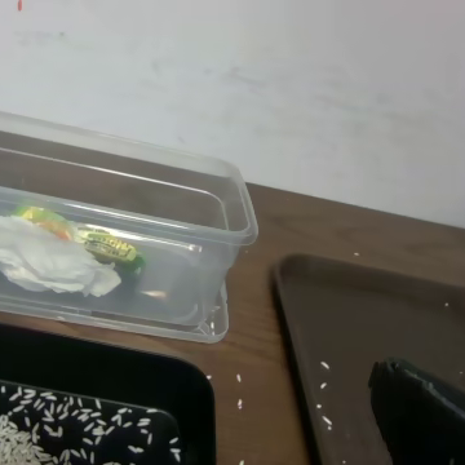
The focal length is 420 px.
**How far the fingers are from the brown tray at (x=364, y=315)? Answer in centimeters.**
About 36.2 cm straight-line.

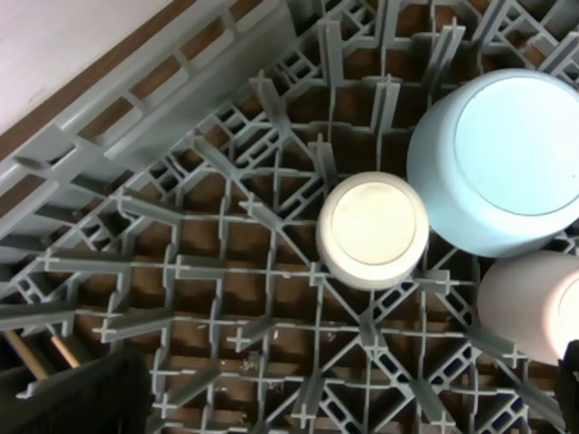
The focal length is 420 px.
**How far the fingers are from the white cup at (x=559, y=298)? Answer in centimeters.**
About 16.8 cm straight-line.

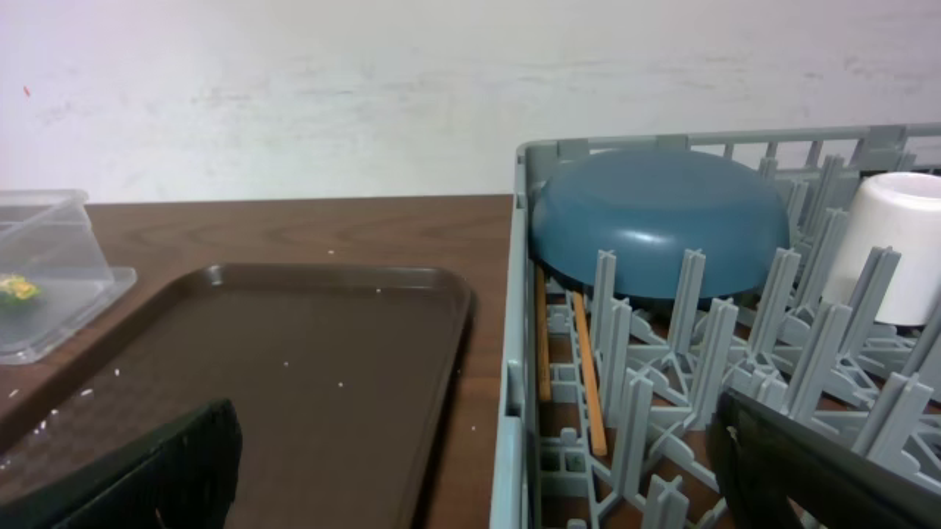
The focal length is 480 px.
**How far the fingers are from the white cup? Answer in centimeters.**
About 34.4 cm straight-line.

